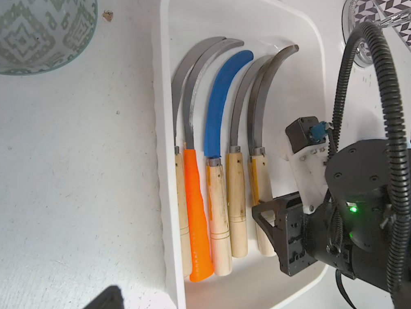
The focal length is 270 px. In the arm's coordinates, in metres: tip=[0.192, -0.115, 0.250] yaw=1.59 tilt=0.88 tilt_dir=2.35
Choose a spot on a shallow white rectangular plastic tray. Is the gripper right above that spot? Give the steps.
Shallow white rectangular plastic tray: at (237, 308)
Going straight down, the gripper lands at: (85, 206)
Gap right in the image ≈ 0.151 m
Gap up in the image ≈ -0.118 m
Image right, in the arm's axes = (cos(yaw), sin(yaw)) = (cos(1.59), sin(1.59)) = (-0.019, 1.000)
Image up, in the arm's axes = (-sin(yaw), cos(yaw)) = (-1.000, -0.019)
Move = gap right × image right + gap up × image up = 0.151 × (-0.019, 1.000) + (-0.118) × (-1.000, -0.019) = (0.115, 0.153) m
New position = tip + move = (0.192, -0.115) + (0.115, 0.153) = (0.307, 0.038) m
Distance to move = √(0.115² + 0.153²) = 0.191 m
Lined up (within 0.02 m)? 0.191 ≥ 0.02, so no
